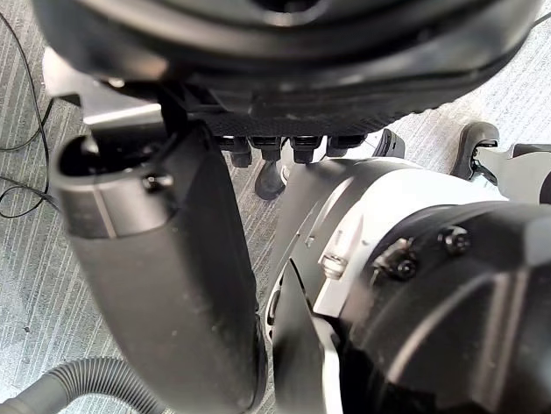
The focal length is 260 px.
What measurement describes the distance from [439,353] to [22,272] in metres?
1.007

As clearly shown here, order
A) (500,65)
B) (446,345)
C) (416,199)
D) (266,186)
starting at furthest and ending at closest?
(266,186), (416,199), (446,345), (500,65)

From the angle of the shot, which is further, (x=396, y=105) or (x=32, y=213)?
(x=32, y=213)

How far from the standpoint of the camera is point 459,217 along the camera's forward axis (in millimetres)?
91

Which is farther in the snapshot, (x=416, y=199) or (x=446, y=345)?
(x=416, y=199)

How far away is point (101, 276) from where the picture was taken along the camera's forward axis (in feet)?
0.154

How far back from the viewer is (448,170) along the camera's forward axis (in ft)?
1.839

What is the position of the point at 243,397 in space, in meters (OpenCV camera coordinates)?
(-0.008, 0.051, 0.070)

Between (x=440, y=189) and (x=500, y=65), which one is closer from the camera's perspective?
(x=500, y=65)

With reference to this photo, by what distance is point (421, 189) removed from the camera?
0.373 feet

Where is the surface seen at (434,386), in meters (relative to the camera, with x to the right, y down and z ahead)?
(0.044, 0.050, 0.071)

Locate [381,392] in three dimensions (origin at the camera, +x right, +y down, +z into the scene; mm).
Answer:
(30, 53, 74)

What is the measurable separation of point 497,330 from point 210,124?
97mm

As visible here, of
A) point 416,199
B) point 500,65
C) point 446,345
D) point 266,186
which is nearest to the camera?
point 500,65

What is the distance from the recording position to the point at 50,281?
73.3cm

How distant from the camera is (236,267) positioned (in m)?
0.065

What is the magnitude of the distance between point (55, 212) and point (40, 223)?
0.057m

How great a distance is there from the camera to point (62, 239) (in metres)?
0.695

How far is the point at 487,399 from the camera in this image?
6.7 centimetres

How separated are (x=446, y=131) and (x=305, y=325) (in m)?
0.595

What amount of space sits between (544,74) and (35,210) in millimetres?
1181

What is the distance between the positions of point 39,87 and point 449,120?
2.915 ft

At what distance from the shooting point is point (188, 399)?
0.062 m
